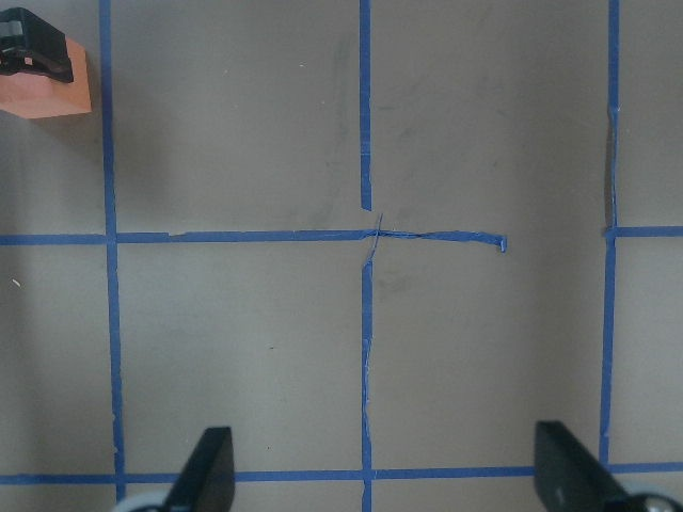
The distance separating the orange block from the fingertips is 411 millimetres.
